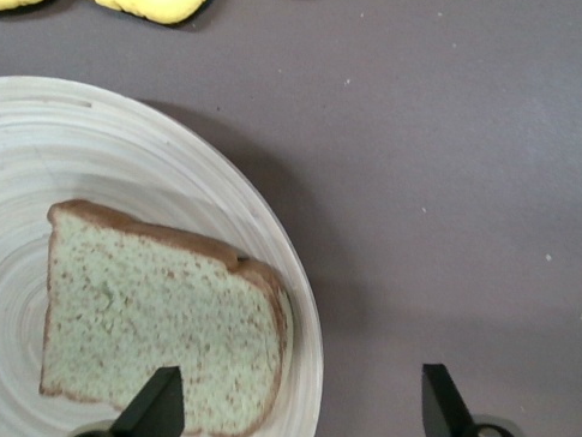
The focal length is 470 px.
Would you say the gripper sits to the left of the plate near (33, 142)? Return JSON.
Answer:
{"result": false}
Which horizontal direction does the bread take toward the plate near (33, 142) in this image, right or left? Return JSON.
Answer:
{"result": "left"}
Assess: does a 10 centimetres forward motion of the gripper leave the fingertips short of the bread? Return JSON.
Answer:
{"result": false}
